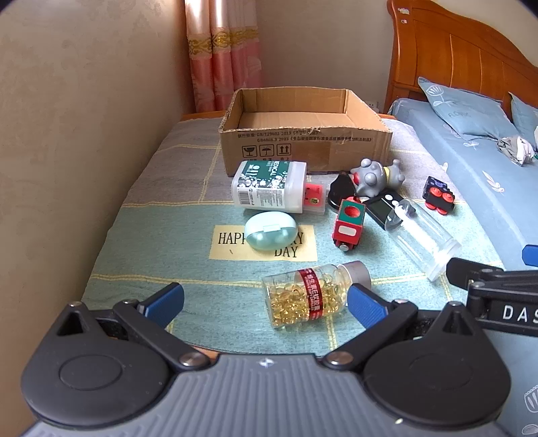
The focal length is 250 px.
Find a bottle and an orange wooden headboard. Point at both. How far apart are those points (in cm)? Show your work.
Bottle: pixel (305, 294), depth ≈ 19.2 cm
Orange wooden headboard: pixel (445, 47), depth ≈ 81.7 cm
Difference in the image plane ≈ 138.0 cm
Depth difference = 81.7 - 19.2 = 62.5 cm
Distance = √(difference in the image plane² + depth difference²) = √(138.0² + 62.5²) = 151.5 cm
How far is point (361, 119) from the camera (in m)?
0.432
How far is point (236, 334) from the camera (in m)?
0.209
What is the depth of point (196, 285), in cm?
24.4
